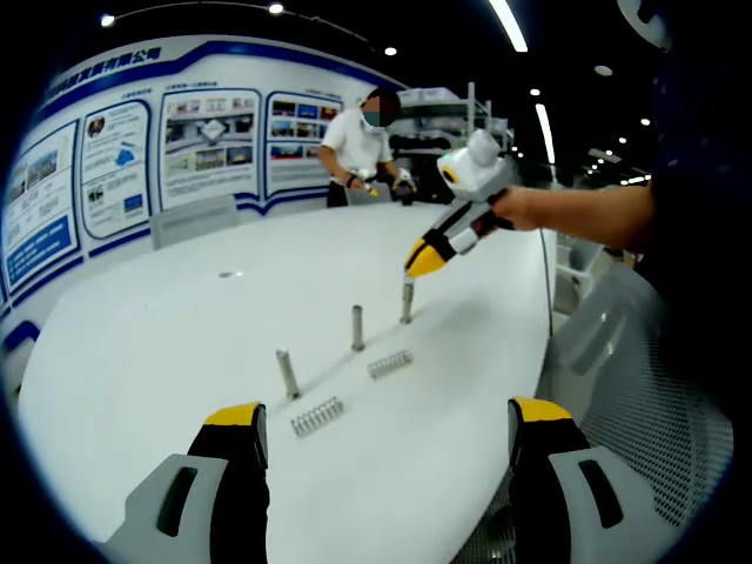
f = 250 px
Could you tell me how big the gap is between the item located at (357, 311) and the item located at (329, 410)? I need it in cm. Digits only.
8.5
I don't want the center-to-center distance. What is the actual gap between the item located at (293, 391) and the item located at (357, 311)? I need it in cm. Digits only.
9.1
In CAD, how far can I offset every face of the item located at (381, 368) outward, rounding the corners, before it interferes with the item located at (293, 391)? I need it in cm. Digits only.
8.0
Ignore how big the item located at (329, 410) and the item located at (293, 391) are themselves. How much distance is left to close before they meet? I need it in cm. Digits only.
2.9
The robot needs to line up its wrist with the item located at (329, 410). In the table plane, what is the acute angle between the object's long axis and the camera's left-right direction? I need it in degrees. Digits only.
43
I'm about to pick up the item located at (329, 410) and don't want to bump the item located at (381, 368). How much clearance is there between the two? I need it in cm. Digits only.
5.5
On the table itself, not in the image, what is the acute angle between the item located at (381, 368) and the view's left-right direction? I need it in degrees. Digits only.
32
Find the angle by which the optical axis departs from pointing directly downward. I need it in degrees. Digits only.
65
